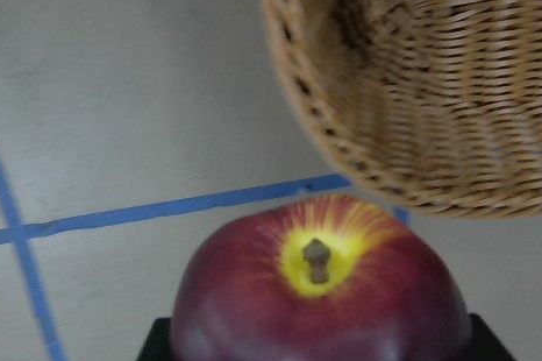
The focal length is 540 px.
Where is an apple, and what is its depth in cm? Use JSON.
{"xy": [316, 311], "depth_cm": 12.8}
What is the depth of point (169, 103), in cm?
30.8
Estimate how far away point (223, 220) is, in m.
0.338
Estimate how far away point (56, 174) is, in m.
0.317
